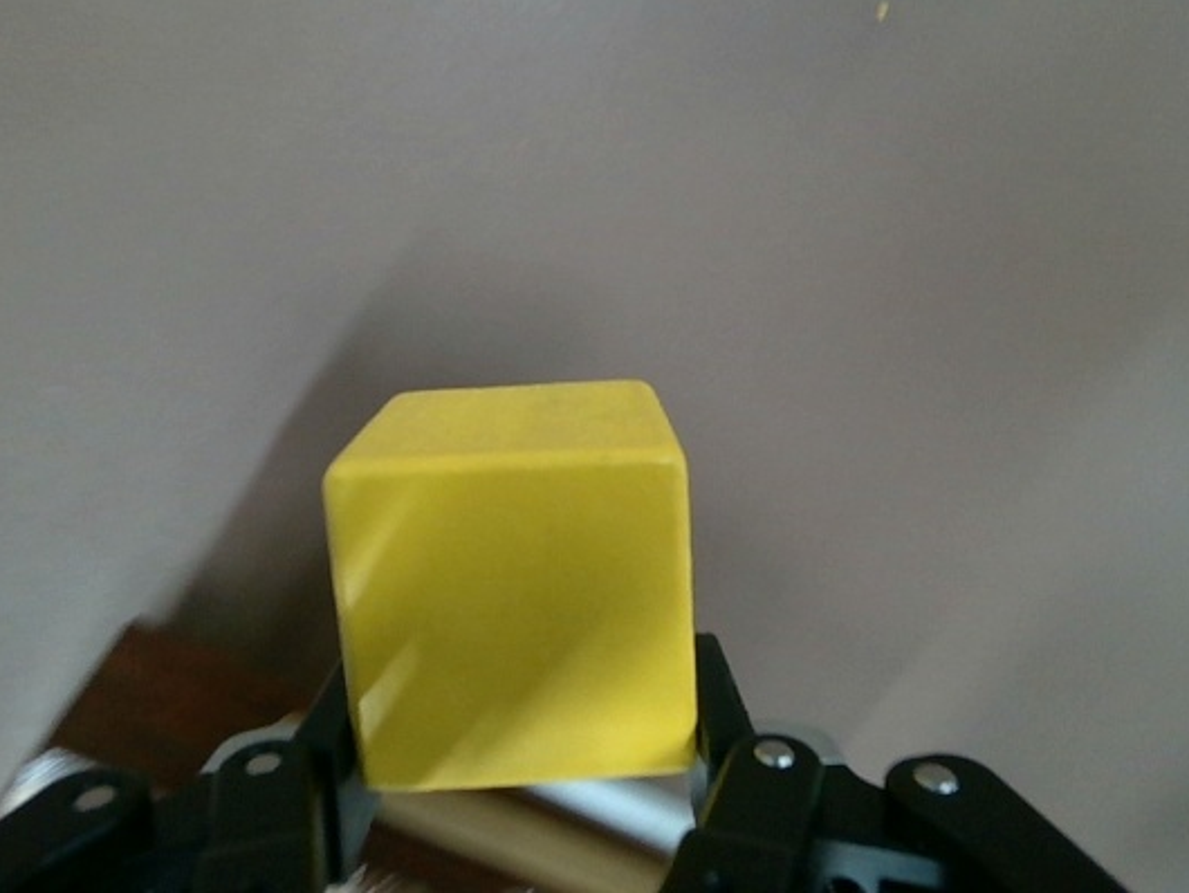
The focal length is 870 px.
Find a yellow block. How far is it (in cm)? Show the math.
Position in the image: (510, 521)
Endpoints: (338, 596), (690, 574)
Size in pixels = sqrt((690 - 338)**2 + (596 - 574)**2) = 353 px
True size ~ 4.7 cm
Depth = focal length * true size / size in pixels = 870 * 4.7 / 353 = 11.6 cm
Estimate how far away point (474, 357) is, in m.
0.40
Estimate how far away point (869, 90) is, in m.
0.40
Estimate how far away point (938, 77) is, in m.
0.40
